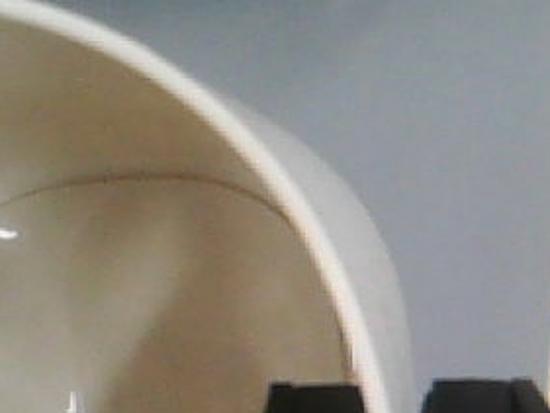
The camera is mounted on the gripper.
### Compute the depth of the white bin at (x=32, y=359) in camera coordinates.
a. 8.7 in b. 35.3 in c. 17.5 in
a

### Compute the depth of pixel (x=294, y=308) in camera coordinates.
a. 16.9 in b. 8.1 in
b

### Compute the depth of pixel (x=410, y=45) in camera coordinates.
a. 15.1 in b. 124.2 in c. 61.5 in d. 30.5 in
c

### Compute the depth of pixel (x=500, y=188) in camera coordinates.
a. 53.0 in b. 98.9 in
a

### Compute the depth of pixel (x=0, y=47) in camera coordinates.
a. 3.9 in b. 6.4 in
b

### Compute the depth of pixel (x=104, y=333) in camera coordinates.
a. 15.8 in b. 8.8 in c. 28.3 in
b

